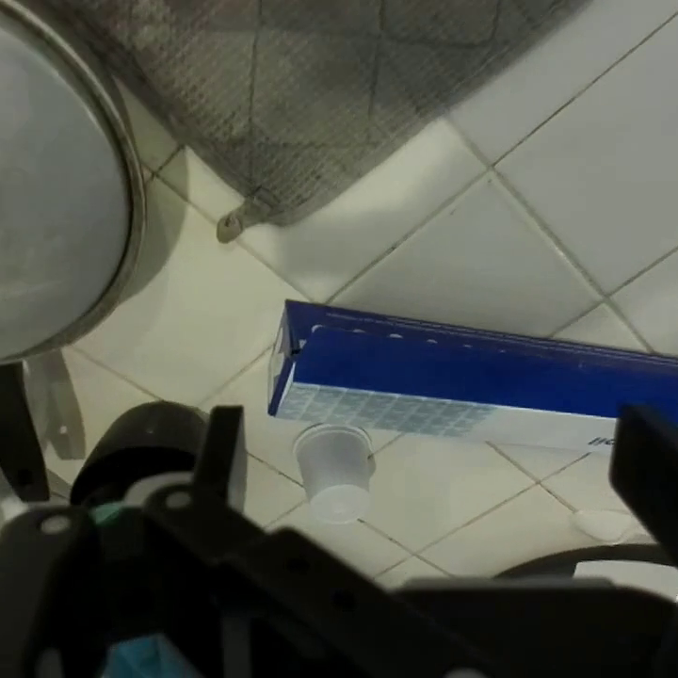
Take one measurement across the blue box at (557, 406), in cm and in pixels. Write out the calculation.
Real size ≈ 6.1 cm
Opposite edges: (551, 446), (567, 342)
Size in the image = √((567 − 551)² + (446 − 342)²) = 105 px
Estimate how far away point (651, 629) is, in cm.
8.8
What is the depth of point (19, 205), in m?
0.268
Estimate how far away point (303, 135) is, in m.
0.312
